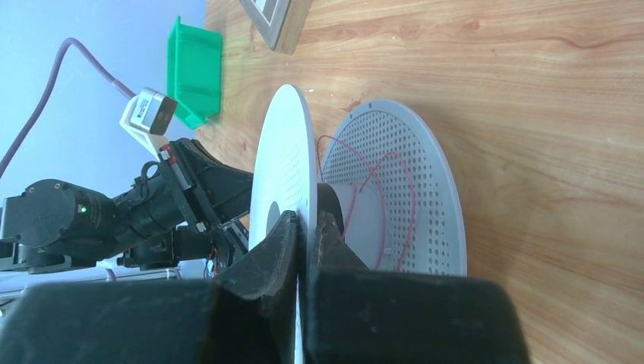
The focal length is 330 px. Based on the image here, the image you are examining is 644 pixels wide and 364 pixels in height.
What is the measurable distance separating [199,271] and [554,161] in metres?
0.65

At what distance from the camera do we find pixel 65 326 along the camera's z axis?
3.1cm

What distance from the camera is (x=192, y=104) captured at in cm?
57.3

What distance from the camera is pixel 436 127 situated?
0.20 meters

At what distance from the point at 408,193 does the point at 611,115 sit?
9.2cm

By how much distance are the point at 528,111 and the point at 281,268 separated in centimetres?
14.7

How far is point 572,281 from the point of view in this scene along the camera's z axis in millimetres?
143

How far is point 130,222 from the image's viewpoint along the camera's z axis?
1.063 ft

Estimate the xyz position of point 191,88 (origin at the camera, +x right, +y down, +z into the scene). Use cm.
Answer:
(-22.3, -16.1, 57.0)

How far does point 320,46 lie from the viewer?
319 mm

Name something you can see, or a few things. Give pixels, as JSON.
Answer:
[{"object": "red cable", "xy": [412, 196]}]

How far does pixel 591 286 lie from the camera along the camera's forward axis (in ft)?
0.45

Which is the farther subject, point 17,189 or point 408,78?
point 17,189

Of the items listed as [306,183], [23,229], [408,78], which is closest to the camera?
[306,183]

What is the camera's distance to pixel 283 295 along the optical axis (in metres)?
0.06

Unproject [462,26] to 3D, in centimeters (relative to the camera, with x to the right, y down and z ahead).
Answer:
(8.4, -9.0, 18.9)

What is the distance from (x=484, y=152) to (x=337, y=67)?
0.16 metres

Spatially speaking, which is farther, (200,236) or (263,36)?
(200,236)
